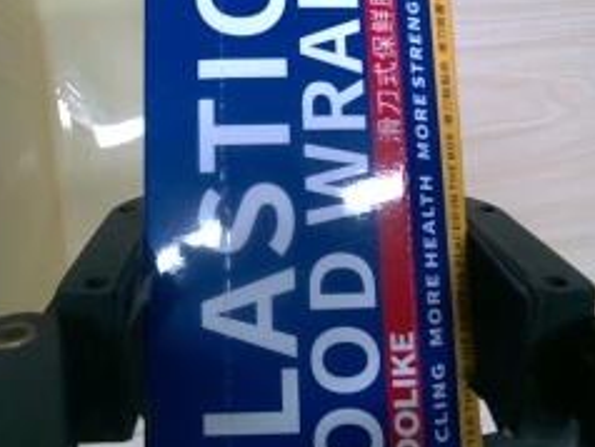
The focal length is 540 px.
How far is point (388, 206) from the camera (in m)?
0.088
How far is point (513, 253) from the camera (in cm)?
7.9
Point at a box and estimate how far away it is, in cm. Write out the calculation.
Location: (313, 405)
Edges: (148, 199), (461, 199)
Size in the image = 461 - 148 = 313 px
Actual size ≈ 5.1 cm
Depth = focal length × actual size / size in the image = 540 × 5.1 / 313 = 8.8 cm
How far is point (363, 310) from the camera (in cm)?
8.5
